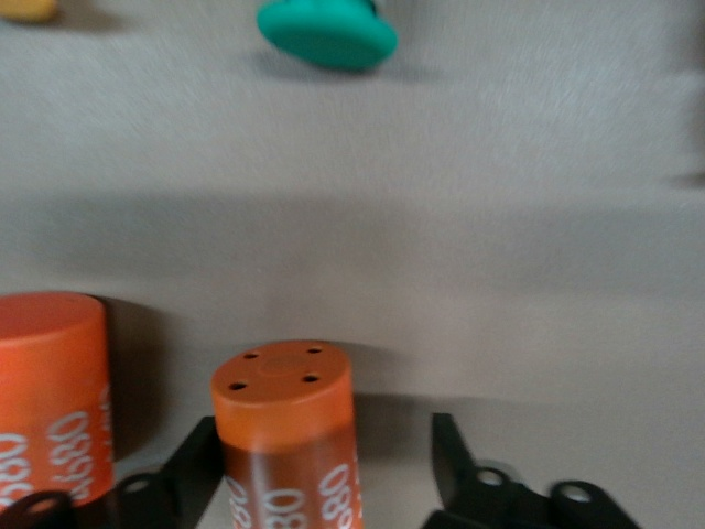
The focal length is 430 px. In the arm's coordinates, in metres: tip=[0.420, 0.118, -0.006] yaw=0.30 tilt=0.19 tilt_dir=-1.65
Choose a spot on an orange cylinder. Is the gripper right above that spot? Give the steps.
Orange cylinder: pixel (289, 424)
Going straight down, the gripper lands at: (329, 430)
Error right in the image ≈ -0.006 m
Error up in the image ≈ 0.029 m
Image right, in the arm's axes = (cos(yaw), sin(yaw)) = (cos(0.30), sin(0.30)) = (0.955, 0.296)
Image up, in the arm's axes = (-sin(yaw), cos(yaw)) = (-0.296, 0.955)
Move = error right * image right + error up * image up = -0.006 * (0.955, 0.296) + 0.029 * (-0.296, 0.955) = (-0.014, 0.026) m
Goal = tip + move = (0.420, 0.118) + (-0.014, 0.026) = (0.406, 0.144) m
Length of the move = sqrt((-0.014)^2 + 0.026^2) = 0.030 m
Lined up (within 0.02 m)? 0.030 >= 0.02, so no
